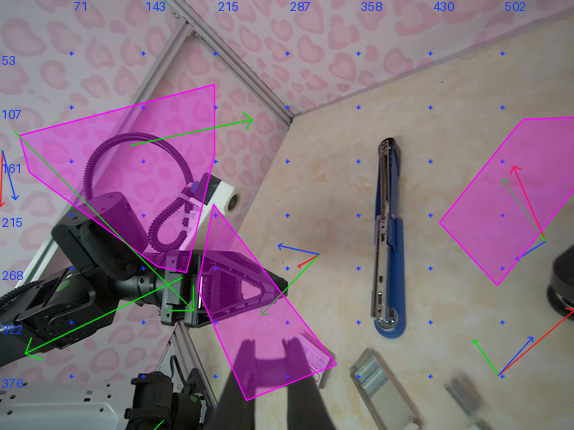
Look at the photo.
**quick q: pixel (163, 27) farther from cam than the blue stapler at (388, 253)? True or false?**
True.

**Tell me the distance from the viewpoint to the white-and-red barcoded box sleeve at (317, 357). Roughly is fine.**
Around 0.35 meters.

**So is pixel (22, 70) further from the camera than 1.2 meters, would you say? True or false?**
False.

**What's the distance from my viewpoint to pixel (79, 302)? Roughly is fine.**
Around 0.24 meters.

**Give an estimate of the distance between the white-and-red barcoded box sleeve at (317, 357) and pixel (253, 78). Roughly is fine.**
Around 0.74 meters.

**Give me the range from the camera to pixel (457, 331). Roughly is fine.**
Around 0.26 meters.

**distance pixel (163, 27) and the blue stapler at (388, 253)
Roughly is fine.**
Around 0.77 meters.

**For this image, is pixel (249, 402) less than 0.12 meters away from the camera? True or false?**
True.

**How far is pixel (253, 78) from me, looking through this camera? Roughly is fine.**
Around 0.76 meters.

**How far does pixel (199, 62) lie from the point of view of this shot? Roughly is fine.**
Around 0.69 meters.

